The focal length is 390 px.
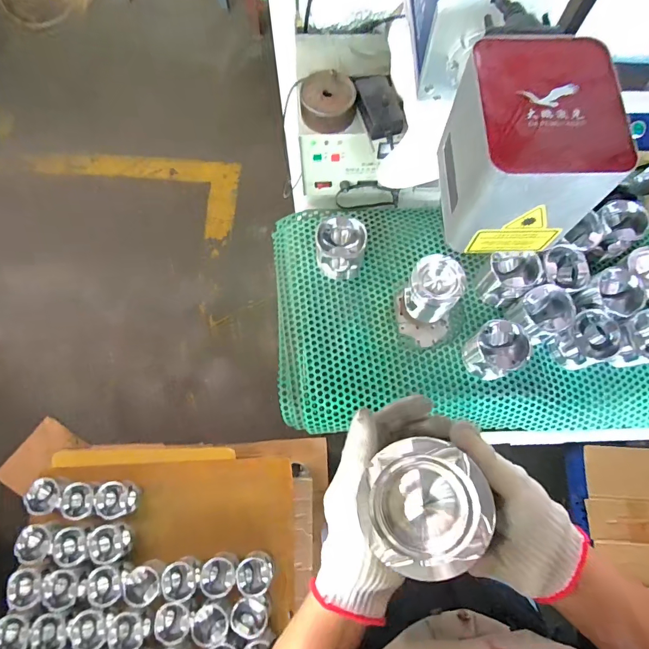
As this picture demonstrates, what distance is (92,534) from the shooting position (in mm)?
875

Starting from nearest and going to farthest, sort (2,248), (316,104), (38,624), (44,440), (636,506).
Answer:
(316,104), (38,624), (636,506), (44,440), (2,248)

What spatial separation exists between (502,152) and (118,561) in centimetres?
106.2

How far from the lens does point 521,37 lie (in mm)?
288

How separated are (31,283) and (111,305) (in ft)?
0.93

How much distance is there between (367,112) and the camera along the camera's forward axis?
23.31 inches

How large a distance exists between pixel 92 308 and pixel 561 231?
1.53 metres

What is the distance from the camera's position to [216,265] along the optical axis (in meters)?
1.51

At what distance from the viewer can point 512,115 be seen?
0.27m

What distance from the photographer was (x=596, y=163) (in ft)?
0.86

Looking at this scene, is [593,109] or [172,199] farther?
[172,199]

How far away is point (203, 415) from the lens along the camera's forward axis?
125.8cm

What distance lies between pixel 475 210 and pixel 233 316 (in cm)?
120.9

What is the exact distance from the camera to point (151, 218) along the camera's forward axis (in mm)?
1571

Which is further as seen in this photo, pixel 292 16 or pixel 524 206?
pixel 292 16

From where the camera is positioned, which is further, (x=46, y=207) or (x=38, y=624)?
(x=46, y=207)

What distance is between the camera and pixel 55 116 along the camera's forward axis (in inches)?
77.35

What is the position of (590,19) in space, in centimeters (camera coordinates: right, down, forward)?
(69.3, -78.3, 104.4)

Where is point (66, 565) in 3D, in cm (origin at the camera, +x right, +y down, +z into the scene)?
(-57.5, 54.2, 85.0)

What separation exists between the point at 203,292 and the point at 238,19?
49.73 inches

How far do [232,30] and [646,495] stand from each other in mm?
2372

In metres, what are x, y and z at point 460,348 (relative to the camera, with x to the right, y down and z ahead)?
(0.223, 0.041, 0.619)

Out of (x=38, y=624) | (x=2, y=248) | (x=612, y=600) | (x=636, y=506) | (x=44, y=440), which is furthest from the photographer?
(x=2, y=248)
